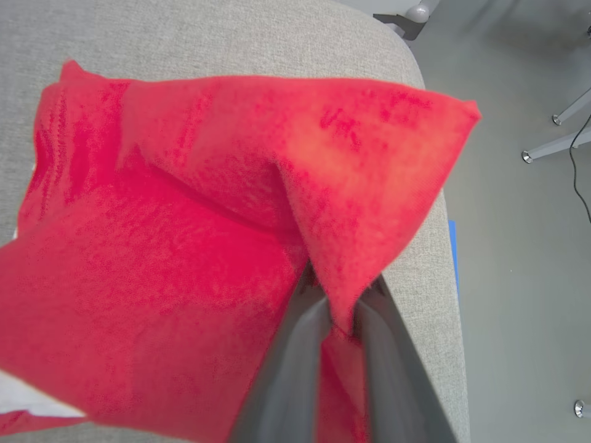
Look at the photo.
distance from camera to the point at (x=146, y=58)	21.5cm.
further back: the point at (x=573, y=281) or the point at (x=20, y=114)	The point at (x=573, y=281).
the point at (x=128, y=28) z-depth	21.9cm.
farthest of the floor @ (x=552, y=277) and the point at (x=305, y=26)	The floor @ (x=552, y=277).
